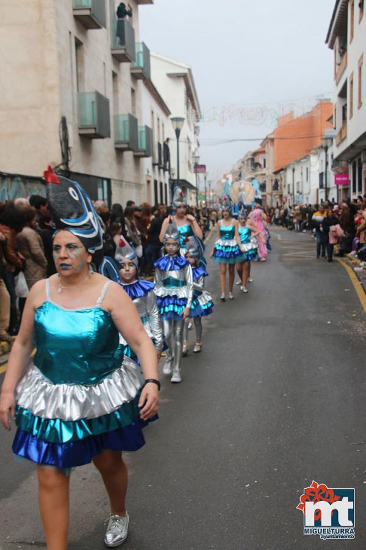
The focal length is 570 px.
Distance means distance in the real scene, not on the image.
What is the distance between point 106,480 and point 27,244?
549 centimetres

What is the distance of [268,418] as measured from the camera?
5.14 meters

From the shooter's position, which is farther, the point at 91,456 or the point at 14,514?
the point at 14,514

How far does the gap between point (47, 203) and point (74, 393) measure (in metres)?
1.05

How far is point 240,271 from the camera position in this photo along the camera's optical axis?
12.5 m

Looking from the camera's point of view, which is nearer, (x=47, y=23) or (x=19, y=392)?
(x=19, y=392)

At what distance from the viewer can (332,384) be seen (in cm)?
604

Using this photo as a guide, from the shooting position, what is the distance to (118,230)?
8.09 metres

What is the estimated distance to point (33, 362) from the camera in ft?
10.00

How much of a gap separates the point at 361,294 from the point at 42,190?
7327mm

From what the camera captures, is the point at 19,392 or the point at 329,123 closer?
the point at 19,392

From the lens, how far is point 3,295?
7.77 metres

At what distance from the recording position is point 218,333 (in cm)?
872

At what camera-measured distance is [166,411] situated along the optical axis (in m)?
5.43

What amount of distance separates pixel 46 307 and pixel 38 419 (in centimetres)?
56

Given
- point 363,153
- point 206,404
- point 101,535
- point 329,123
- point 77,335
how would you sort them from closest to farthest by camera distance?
point 77,335 < point 101,535 < point 206,404 < point 363,153 < point 329,123

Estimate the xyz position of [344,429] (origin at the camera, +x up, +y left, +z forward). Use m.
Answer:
(-1.31, -1.38, 4.82)

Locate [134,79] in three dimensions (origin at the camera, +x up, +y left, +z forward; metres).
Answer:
(8.66, 2.16, 25.20)

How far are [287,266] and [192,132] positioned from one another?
50.7 metres

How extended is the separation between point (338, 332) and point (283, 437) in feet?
13.3

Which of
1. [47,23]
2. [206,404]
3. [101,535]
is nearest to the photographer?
[101,535]

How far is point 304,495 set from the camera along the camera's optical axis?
3732 millimetres

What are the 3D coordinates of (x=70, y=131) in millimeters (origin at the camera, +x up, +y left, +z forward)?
(3840, 3021, 15219)
